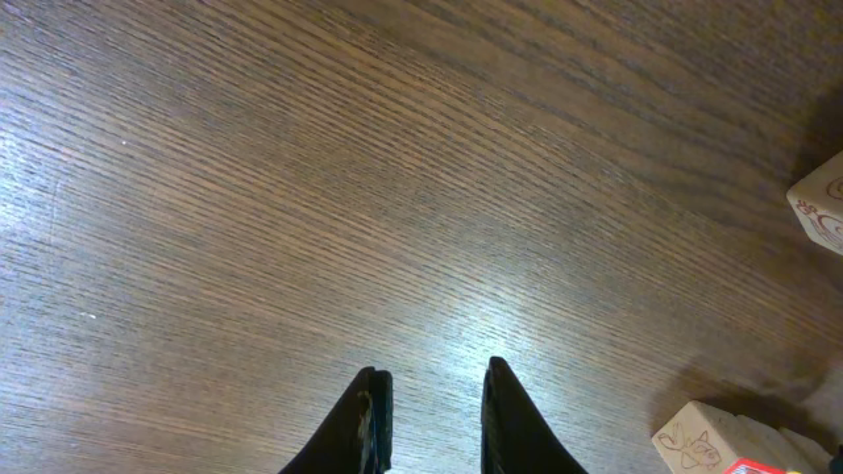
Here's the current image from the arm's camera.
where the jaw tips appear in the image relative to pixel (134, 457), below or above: above
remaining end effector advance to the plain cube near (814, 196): 65 millimeters
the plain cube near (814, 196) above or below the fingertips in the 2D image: above
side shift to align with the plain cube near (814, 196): 134 millimeters to the right
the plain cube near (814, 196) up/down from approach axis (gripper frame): 21 millimeters up
